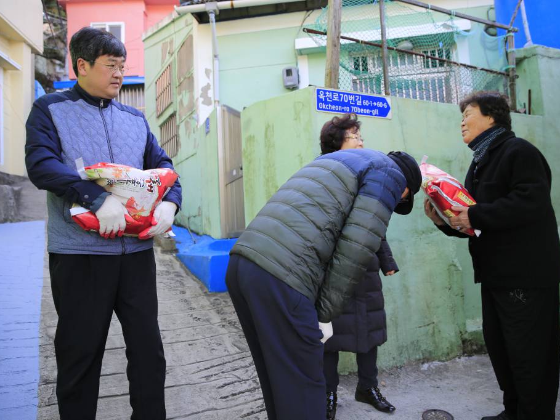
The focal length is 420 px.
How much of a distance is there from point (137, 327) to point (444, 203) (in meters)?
1.82

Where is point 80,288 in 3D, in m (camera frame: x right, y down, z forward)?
(-0.89, 0.35, 1.91)

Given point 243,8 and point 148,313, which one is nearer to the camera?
point 148,313

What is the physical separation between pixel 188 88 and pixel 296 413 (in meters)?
7.58

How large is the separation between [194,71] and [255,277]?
7.13 meters

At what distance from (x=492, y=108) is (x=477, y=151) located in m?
0.27

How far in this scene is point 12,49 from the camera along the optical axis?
10.9 meters

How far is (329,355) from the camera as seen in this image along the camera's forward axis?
2741 millimetres

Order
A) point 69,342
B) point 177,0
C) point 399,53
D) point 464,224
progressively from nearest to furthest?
point 69,342 < point 464,224 < point 399,53 < point 177,0

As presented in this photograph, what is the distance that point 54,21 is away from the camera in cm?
1726

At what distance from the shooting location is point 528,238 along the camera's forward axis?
95.0 inches

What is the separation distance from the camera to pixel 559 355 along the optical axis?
7.87 feet

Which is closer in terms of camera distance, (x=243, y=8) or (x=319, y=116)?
(x=319, y=116)

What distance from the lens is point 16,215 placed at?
7.75m

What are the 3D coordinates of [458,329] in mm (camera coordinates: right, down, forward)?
(1672, 1121, 3936)

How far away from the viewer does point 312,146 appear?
3.53m

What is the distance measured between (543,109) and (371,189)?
423cm

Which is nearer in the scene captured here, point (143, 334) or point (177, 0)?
point (143, 334)

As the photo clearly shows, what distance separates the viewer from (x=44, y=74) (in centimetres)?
1668

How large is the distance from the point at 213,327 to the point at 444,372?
7.02 feet

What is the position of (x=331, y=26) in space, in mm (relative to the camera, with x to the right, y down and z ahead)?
(485, -1719, 3961)

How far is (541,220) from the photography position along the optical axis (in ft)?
7.94

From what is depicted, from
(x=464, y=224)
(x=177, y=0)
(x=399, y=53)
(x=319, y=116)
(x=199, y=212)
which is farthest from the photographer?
(x=177, y=0)
